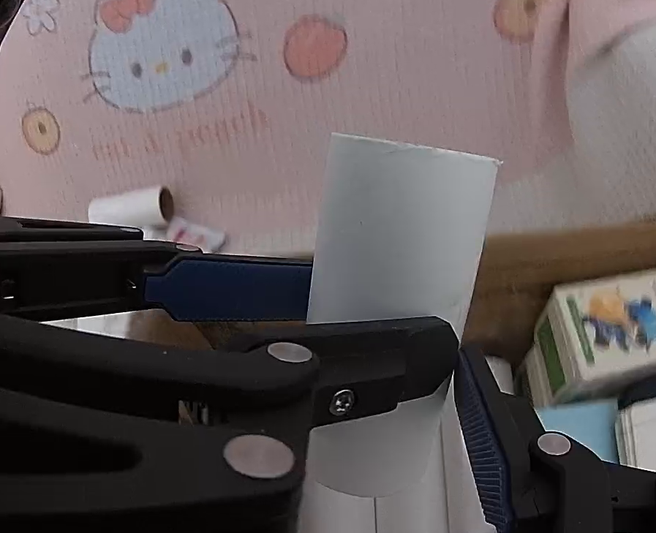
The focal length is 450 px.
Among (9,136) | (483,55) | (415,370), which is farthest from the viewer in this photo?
(9,136)

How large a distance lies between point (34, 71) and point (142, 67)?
6.04 inches

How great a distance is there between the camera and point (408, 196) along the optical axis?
10.2 centimetres

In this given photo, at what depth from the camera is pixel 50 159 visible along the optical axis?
0.514 m

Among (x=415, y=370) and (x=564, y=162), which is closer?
(x=415, y=370)

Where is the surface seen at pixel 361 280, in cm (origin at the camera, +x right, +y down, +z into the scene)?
(0.8, 0.3, 10.9)

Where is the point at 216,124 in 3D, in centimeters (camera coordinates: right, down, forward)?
(-12.9, -15.9, 48.6)

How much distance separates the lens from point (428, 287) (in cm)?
10.8

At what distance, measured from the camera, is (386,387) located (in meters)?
0.096

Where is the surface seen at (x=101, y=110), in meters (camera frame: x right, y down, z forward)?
(-0.280, -0.183, 0.474)

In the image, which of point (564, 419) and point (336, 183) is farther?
point (564, 419)

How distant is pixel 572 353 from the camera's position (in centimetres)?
17.7

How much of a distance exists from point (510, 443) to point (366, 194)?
64 mm

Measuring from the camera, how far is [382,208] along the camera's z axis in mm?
104

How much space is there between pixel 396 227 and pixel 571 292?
13.5 cm

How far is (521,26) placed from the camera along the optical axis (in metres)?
0.340

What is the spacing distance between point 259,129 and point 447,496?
40.7cm

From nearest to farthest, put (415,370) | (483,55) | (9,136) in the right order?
1. (415,370)
2. (483,55)
3. (9,136)

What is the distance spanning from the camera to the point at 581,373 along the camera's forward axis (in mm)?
170

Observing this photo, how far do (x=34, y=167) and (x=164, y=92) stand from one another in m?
0.237

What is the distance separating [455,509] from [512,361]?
95mm

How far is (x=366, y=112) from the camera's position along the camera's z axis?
0.436m
